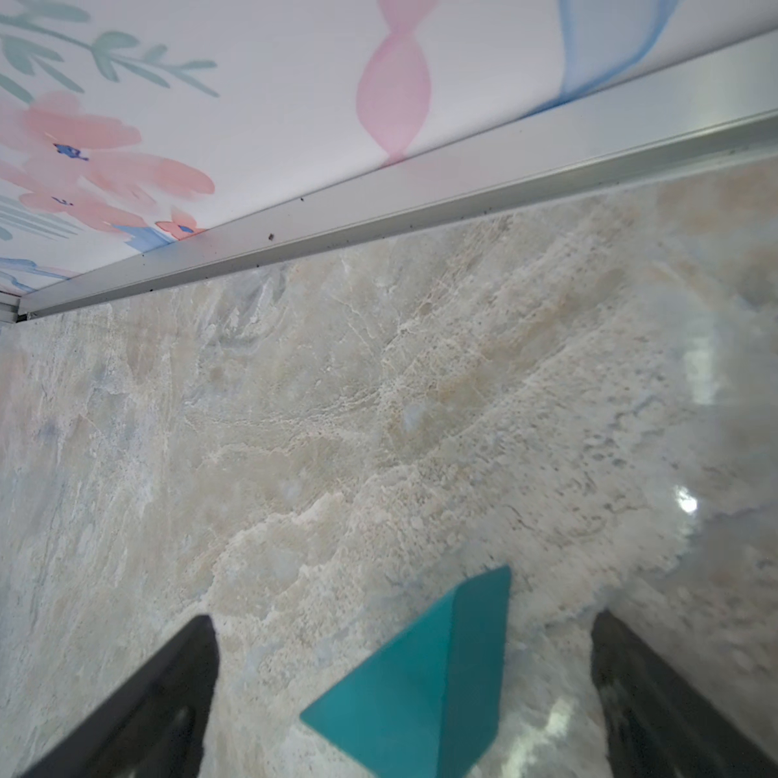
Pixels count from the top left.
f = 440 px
Could you tell me the side and height adjustment to line the gripper up with the lone teal prism at (421, 687), in meters? Answer in a sentence. To center the lone teal prism at (421, 687) on the tool axis, the gripper moves 0.002 meters right and 0.005 meters down.
